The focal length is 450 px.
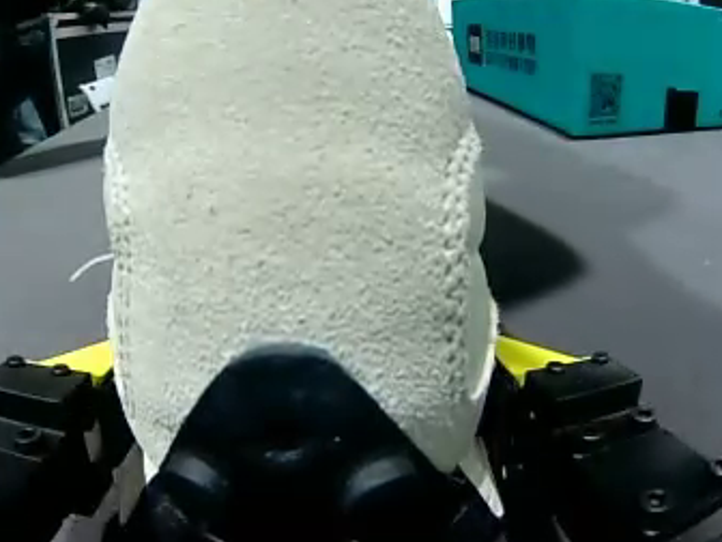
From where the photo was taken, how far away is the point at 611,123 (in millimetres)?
378

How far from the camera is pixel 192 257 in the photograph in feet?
0.218

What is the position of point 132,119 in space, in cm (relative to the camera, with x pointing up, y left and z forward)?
(2.4, 3.8, 6.6)

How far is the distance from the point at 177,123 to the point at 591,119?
412 mm

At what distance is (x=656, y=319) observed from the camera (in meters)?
0.160

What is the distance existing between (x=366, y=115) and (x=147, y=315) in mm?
48

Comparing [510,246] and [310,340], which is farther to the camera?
[510,246]

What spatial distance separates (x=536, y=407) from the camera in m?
0.083

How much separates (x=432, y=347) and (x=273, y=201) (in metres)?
0.034

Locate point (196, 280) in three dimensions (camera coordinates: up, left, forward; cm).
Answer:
(-0.2, 2.5, 6.7)

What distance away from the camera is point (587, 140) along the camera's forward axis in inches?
14.81

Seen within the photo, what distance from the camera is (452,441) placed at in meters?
0.076

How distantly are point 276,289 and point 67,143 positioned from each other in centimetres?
56.3

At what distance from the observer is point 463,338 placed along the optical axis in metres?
0.075

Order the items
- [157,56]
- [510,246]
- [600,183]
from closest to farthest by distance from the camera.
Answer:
[157,56] → [510,246] → [600,183]

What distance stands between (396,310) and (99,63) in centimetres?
239.9

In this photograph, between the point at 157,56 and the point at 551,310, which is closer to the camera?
the point at 157,56

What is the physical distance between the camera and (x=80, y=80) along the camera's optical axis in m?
1.690

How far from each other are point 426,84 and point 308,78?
20 millimetres

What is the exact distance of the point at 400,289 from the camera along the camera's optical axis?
70 mm

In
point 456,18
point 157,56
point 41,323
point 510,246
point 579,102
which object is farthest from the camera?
point 456,18

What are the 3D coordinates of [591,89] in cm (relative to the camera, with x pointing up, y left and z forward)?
(15.4, -21.9, 35.9)
